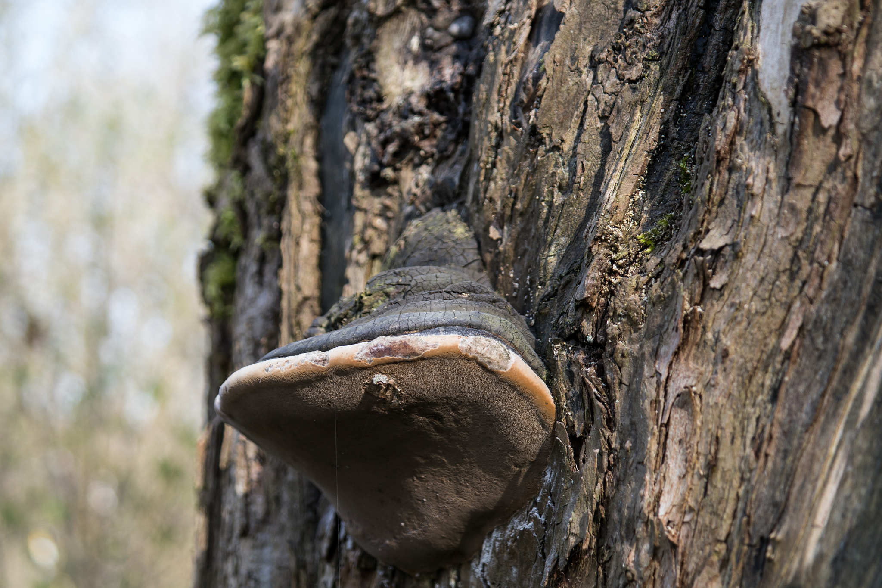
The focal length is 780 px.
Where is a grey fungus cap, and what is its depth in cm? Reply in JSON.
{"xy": [410, 403], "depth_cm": 33.7}
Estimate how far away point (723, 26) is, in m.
0.356
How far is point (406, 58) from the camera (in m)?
0.476
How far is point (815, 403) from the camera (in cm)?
29.0
